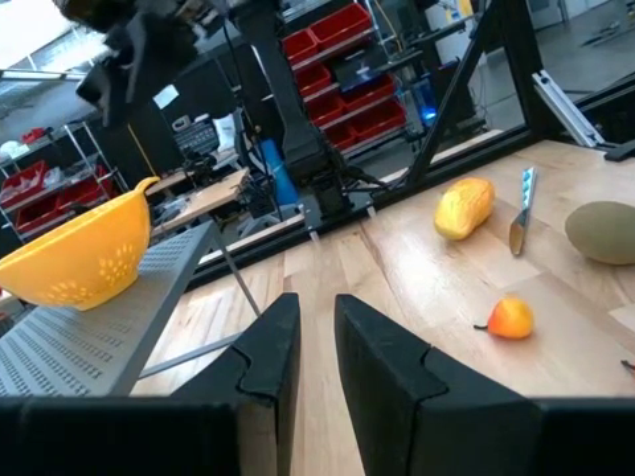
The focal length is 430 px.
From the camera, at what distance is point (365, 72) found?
4291 millimetres

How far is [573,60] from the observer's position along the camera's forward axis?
4632 millimetres

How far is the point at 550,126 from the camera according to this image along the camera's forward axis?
2.384ft

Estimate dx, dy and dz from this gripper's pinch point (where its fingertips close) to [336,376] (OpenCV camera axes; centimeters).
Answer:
(1.7, 10.8, 28.9)

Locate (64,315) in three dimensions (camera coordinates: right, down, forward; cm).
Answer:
(-24.6, 7.5, 39.2)

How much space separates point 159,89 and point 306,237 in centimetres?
45.7

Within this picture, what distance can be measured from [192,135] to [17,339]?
4.63 meters

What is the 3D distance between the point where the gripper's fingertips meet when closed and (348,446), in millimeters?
251

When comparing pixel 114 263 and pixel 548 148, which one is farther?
pixel 548 148

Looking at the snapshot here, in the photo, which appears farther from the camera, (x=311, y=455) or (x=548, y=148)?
(x=548, y=148)

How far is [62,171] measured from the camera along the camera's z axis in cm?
464.4

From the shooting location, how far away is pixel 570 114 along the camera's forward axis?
0.66m

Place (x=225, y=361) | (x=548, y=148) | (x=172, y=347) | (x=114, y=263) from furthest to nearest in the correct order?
(x=548, y=148)
(x=172, y=347)
(x=114, y=263)
(x=225, y=361)

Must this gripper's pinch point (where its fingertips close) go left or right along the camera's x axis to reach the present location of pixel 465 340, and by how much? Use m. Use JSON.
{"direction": "right", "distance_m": 0.125}

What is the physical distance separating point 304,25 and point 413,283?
4.48m

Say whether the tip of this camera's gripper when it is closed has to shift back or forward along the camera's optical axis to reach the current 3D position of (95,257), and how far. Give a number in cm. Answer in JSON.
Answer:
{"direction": "forward", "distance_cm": 22.3}

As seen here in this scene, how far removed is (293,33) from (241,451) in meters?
4.85

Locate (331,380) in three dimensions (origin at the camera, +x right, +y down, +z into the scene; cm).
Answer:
(1.2, 13.2, 39.7)

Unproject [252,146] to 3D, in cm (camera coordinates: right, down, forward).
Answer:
(-58.8, -81.4, 376.9)

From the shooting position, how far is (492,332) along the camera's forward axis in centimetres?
37.1

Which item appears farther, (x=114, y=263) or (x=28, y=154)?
(x=28, y=154)

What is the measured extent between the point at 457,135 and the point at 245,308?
391.9 centimetres

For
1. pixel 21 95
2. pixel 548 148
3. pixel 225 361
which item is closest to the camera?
pixel 225 361

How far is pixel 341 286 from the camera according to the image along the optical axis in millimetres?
560

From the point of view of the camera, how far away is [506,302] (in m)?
0.36

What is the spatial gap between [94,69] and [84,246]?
7.11 inches

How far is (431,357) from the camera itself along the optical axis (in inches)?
2.85
